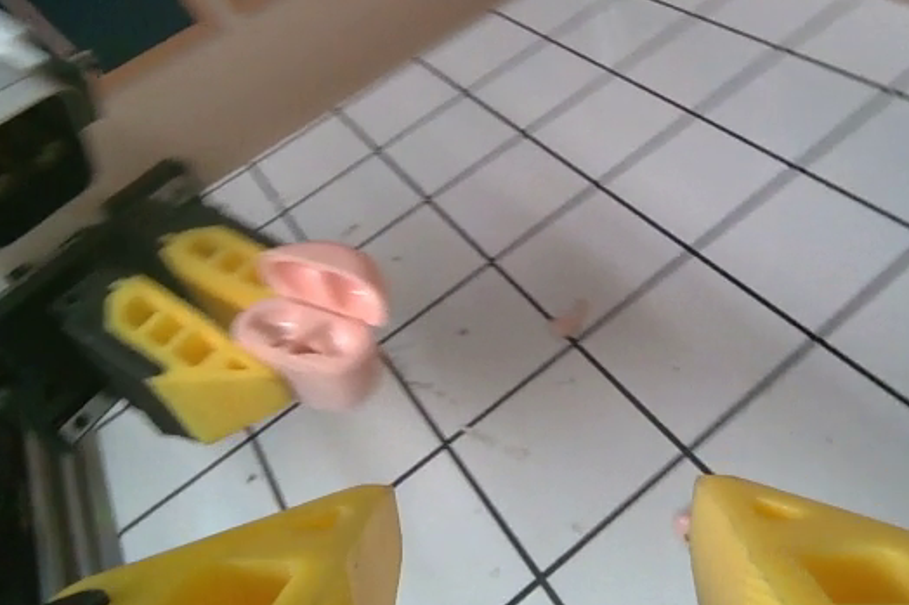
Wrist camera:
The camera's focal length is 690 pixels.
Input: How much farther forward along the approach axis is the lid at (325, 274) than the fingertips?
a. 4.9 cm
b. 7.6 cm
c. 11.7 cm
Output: c
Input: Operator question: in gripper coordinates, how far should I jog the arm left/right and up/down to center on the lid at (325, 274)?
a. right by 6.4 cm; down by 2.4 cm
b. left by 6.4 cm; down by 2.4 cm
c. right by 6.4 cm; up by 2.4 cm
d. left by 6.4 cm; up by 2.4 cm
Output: b
